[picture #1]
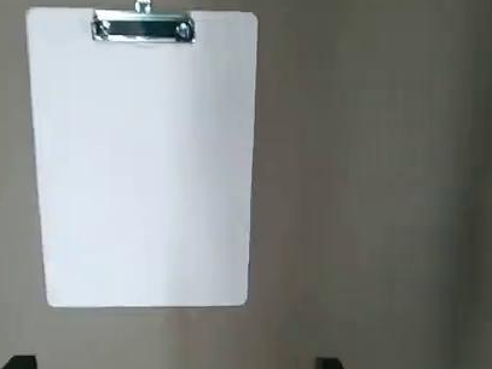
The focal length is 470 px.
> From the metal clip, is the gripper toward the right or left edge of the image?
right
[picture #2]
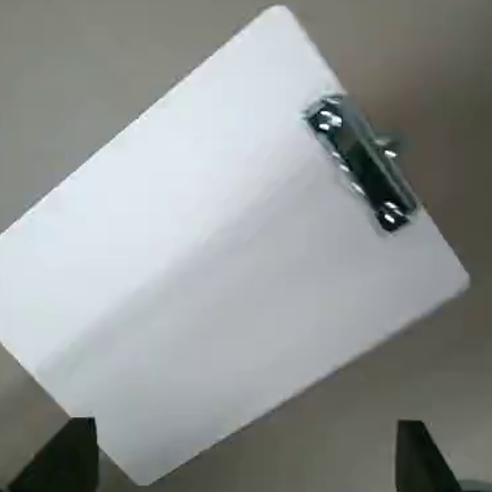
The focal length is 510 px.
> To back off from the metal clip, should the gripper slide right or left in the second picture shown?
left
